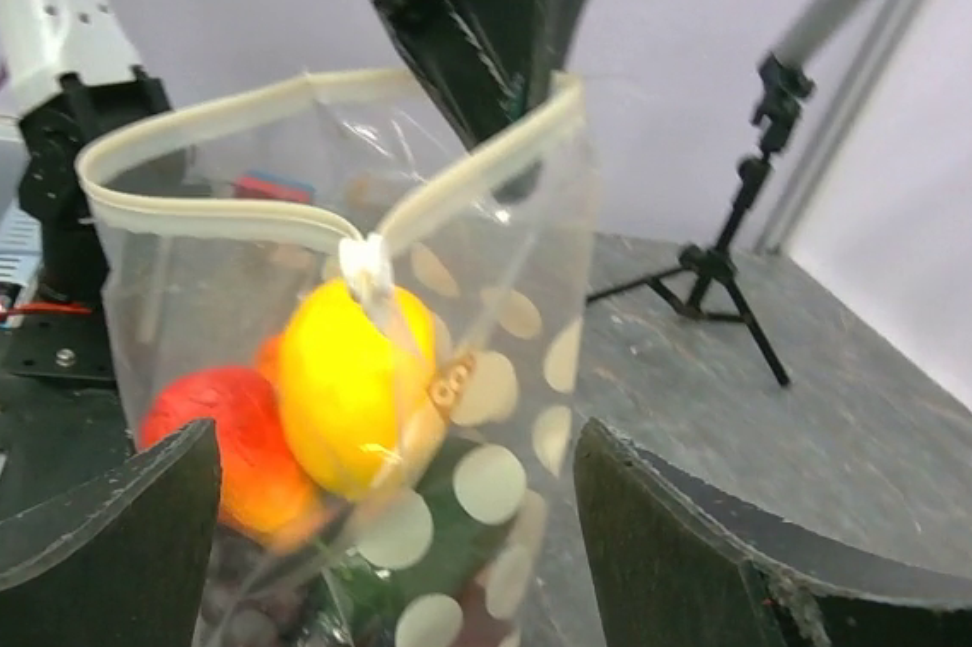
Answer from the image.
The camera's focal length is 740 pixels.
Is the target, the yellow lemon, left or right of where the fingers are?
=> left
10 cm forward along the gripper axis — would that still leave it short of the yellow lemon?
=> no
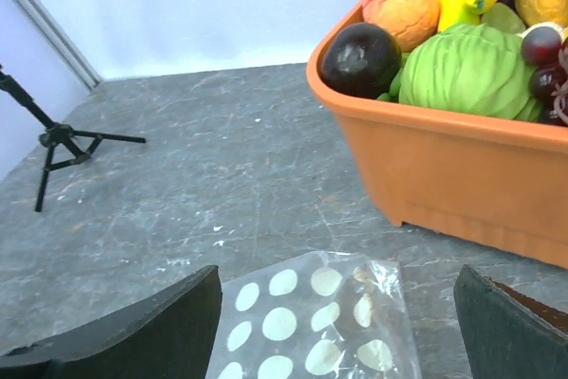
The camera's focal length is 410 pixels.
Is the target, the orange plastic tub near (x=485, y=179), left or right of where the fingers are?
=> right
26 cm forward along the gripper axis — would that still leave it short of the orange plastic tub?
=> no
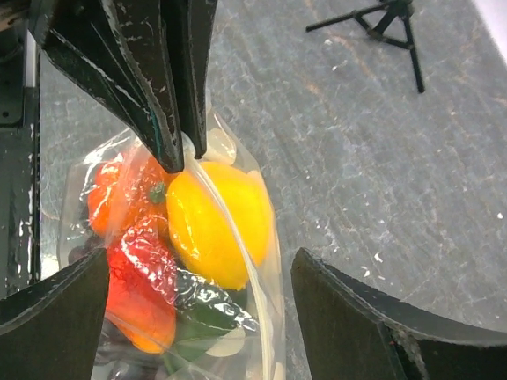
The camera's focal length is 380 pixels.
1.9 cm forward along the gripper axis — would that still leave it short of the yellow fruit?
=> yes
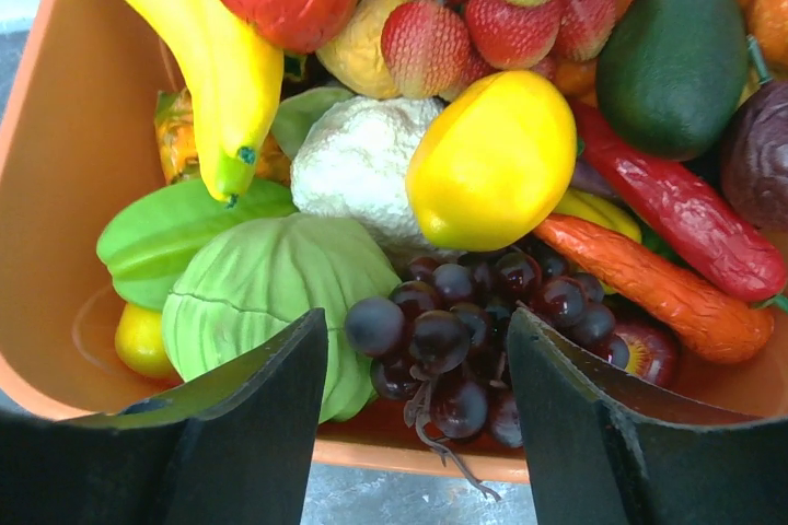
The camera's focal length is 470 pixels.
19 cm forward along the gripper axis — would that still leave it short of the orange-red fruit near (x=426, y=41)?
=> no
